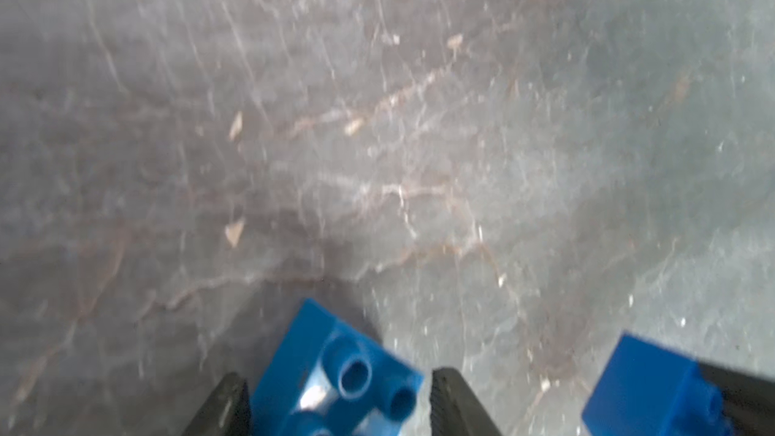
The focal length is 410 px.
What's the planar correction from the current tool axis to the blue brick located at x=334, y=398, in millimeters?
=> Move the gripper 1 millimeter left and 4 millimeters down.
